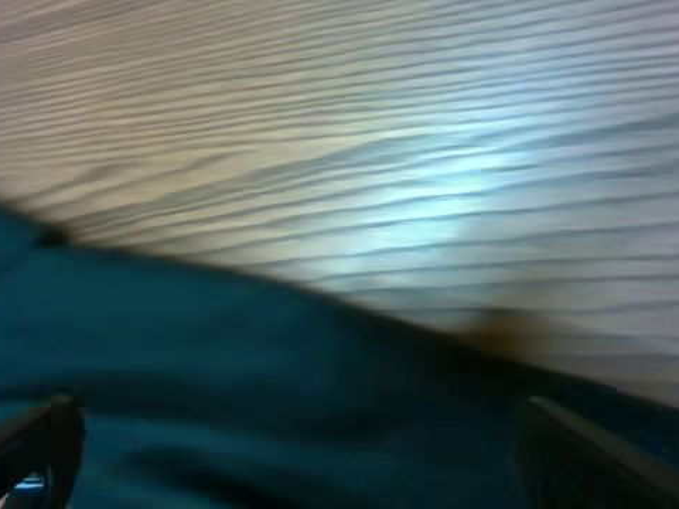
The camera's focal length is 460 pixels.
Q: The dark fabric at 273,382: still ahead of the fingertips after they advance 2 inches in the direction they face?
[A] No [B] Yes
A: [B]
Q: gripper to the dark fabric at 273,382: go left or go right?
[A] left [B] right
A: [A]
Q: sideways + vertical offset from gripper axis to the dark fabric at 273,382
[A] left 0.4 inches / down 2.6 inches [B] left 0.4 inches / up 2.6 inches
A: [A]
